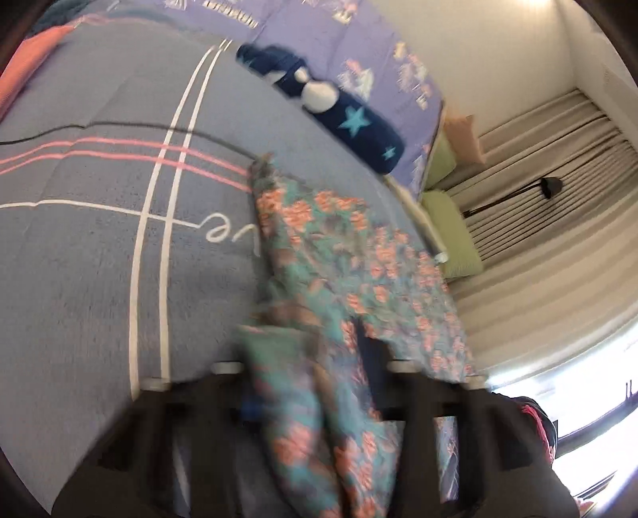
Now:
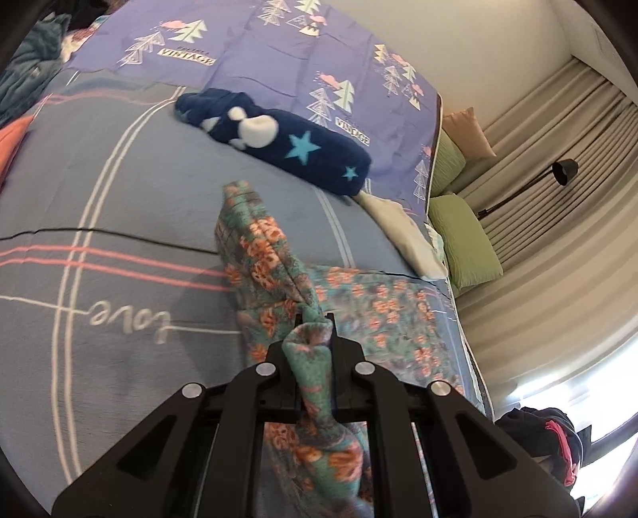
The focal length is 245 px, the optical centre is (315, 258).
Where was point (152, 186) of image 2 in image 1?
[253, 113]
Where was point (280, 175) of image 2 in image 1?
[335, 141]
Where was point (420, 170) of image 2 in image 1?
[418, 164]
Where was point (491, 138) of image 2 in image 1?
[483, 147]
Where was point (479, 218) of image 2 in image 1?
[464, 217]
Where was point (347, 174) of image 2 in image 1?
[385, 154]
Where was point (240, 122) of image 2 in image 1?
[305, 84]
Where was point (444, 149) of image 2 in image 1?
[440, 149]
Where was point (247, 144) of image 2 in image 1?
[308, 105]
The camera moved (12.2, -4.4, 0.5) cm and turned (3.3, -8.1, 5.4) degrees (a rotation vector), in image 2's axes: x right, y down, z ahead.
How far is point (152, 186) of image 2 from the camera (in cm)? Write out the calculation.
Match in image 1: (253, 113)
Lens distortion: too large to triangulate
Depth by eye: about 19.8 cm
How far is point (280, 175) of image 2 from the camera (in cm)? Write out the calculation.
Match in image 1: (335, 141)
Lens distortion: too large to triangulate
Depth by eye: about 36.4 cm
